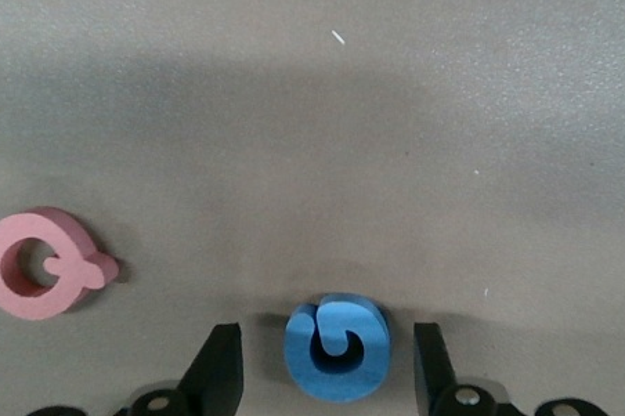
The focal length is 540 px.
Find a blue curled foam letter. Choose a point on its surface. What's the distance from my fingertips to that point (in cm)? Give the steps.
Where the fingertips would meet: at (326, 348), depth ~ 16.4 cm
Blue curled foam letter: at (338, 347), depth ~ 15.6 cm
Ahead = object depth - fingertip depth = 15.6 - 16.4 = -0.8 cm
Right of the fingertips ~ 0.4 cm
Down from the fingertips ~ -0.3 cm
Distance = sqrt(ahead**2 + right**2 + down**2) = sqrt((-0.8)**2 + 0.4**2 + (-0.3)**2) = 0.9 cm
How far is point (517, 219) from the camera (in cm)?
15.7
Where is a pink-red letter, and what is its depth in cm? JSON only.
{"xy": [40, 263], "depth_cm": 16.5}
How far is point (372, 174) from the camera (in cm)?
15.7
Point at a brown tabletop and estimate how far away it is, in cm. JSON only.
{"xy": [469, 28], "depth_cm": 15.1}
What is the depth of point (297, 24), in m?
0.15
